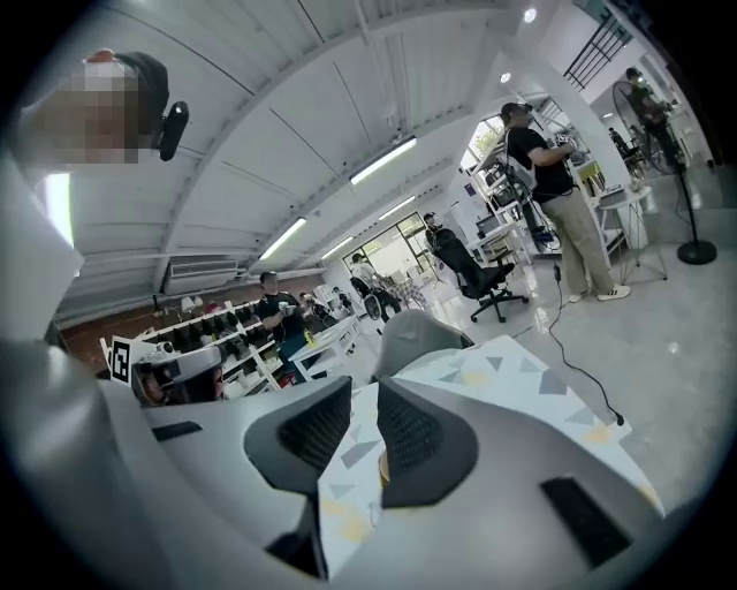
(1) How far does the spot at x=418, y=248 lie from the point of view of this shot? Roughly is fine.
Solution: About 4.7 m.
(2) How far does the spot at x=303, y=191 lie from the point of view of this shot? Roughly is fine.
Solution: About 2.6 m.
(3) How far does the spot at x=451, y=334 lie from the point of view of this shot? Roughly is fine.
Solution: About 0.8 m.
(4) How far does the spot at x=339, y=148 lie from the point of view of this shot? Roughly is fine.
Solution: About 2.0 m.
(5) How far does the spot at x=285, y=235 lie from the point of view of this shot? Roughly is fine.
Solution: About 2.8 m.
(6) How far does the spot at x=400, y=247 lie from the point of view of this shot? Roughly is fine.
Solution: About 4.7 m.
